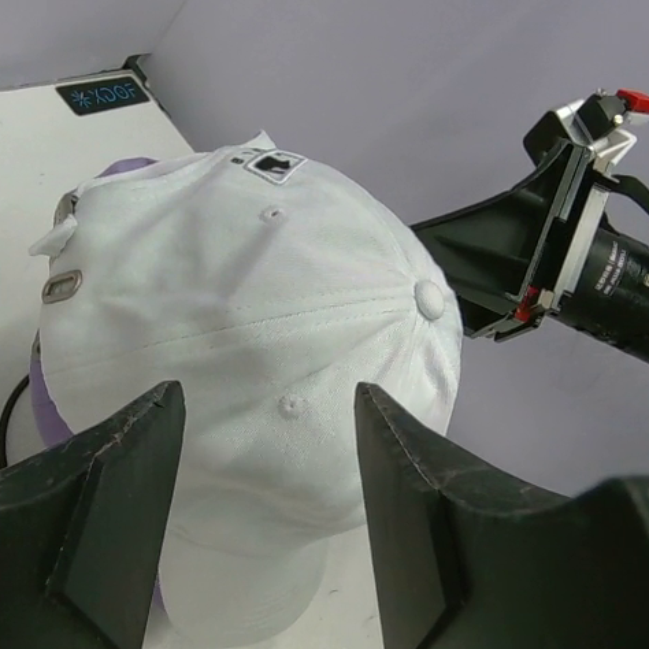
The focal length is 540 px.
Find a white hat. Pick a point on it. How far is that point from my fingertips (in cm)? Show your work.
Where the fingertips would meet: pixel (267, 394), depth ≈ 14.9 cm
White hat: pixel (237, 273), depth ≈ 18.2 cm
Forward = object depth - fingertip depth = 18.2 - 14.9 = 3.3 cm
Right of the fingertips ≈ -1.1 cm
Down from the fingertips ≈ -3.7 cm
Distance = √(forward² + right² + down²) = √(3.3² + (-1.1)² + (-3.7)²) = 5.1 cm
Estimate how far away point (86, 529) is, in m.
0.079
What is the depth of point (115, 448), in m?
0.095
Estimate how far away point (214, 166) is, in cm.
21.4
